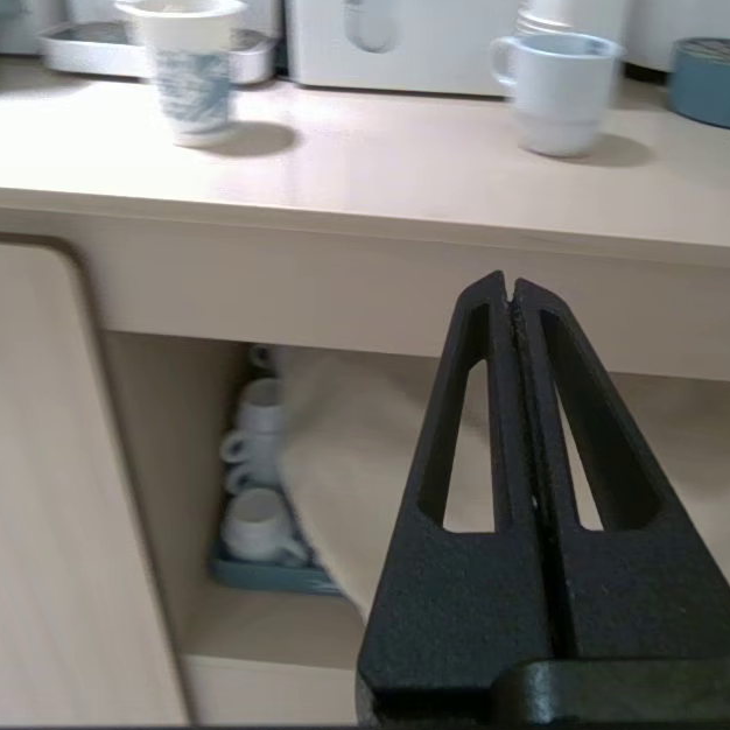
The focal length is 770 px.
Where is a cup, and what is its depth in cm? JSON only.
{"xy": [554, 70], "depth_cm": 52.0}
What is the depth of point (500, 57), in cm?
58.1
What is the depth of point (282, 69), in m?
0.68
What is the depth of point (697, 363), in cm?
51.1
